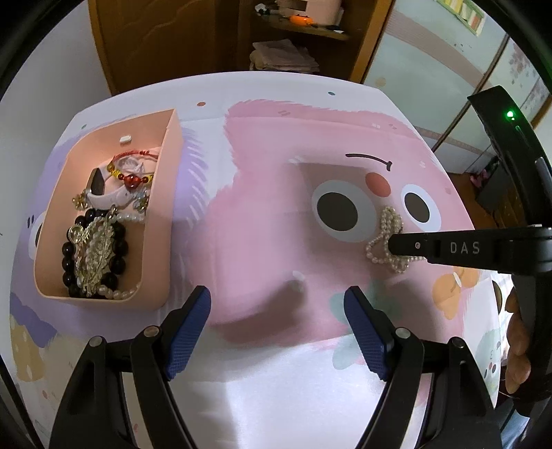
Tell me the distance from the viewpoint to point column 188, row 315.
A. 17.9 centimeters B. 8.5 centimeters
B. 8.5 centimeters
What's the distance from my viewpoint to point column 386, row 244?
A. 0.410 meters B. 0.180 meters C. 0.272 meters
B. 0.180 meters
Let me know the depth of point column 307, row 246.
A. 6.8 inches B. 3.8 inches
A. 6.8 inches
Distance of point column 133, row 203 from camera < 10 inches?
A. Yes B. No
A. Yes
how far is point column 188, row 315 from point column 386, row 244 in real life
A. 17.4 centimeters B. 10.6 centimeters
A. 17.4 centimeters
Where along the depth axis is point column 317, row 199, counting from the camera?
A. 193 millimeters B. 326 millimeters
A. 193 millimeters
